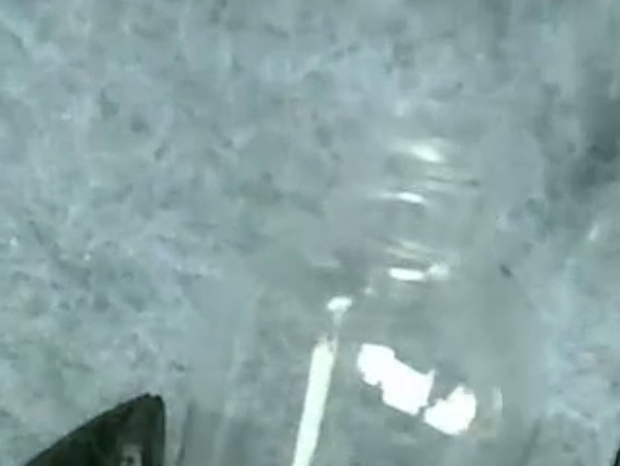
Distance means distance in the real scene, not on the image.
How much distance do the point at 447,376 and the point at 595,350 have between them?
22 mm

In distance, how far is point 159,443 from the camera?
0.121 metres

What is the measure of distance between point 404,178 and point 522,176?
0.016 metres

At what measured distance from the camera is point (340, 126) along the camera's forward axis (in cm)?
11.6

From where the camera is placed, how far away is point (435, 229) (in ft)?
0.400

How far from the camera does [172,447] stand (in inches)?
5.09

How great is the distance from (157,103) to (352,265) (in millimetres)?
35

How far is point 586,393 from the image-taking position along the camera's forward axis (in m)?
0.133

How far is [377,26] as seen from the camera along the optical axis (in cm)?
11.1

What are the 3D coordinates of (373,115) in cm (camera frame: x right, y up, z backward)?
(0.8, 1.5, -11.5)

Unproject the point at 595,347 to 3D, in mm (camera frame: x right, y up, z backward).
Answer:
(41, -17, -130)

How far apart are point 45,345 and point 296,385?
3.8 cm

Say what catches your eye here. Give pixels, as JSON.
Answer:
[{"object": "clear bottle", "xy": [373, 459]}]

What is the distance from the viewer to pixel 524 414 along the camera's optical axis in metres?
0.134

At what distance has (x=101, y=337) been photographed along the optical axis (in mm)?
126
